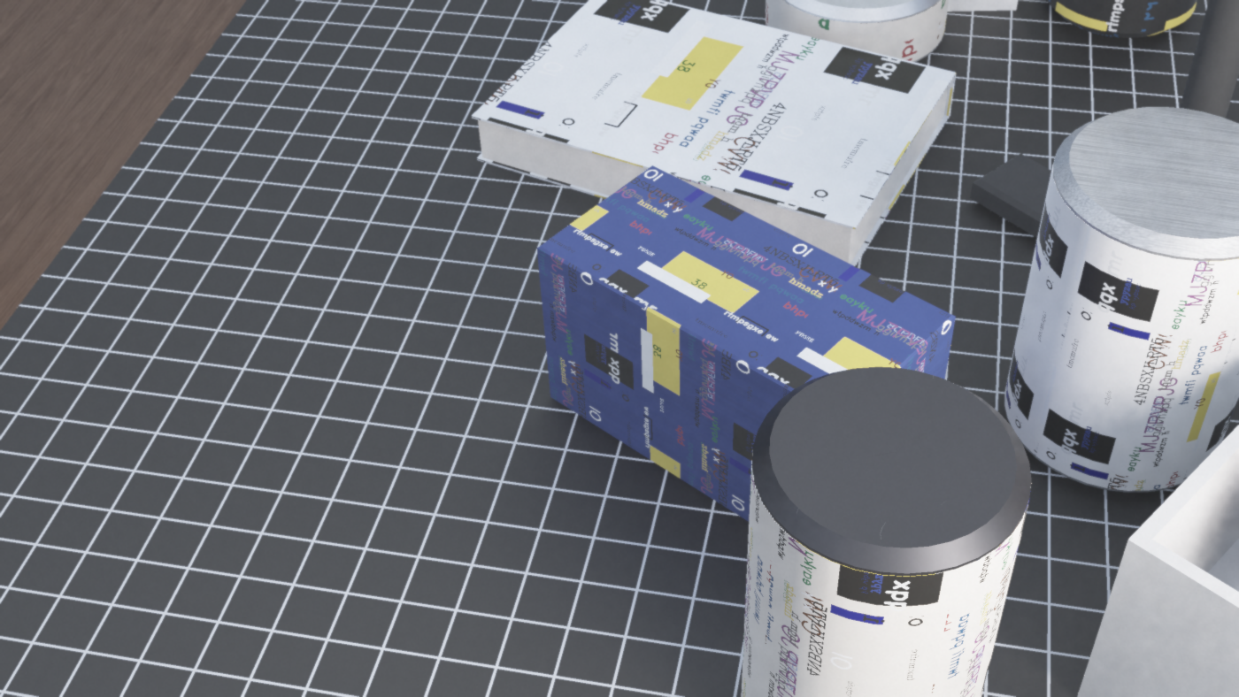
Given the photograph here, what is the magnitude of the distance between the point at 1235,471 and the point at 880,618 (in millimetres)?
144

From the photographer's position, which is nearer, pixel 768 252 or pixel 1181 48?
pixel 768 252

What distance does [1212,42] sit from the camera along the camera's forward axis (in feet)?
1.623

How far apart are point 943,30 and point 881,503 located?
0.412 m

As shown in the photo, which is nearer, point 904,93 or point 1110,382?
point 1110,382

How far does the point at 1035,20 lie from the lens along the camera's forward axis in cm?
71.3

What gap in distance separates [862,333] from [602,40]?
0.879ft

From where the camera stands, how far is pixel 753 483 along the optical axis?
0.354m

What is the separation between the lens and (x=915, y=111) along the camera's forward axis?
2.040ft

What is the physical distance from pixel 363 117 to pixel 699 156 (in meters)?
0.166

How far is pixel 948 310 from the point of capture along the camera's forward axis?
0.566 meters

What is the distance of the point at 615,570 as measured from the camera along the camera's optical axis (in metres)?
0.481

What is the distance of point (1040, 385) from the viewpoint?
48.7 cm

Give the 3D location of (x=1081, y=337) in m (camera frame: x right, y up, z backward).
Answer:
(0.144, 0.003, -0.460)

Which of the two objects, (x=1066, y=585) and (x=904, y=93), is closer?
(x=1066, y=585)

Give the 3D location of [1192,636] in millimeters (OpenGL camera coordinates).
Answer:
(151, -76, -390)

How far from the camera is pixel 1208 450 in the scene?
48.9 centimetres
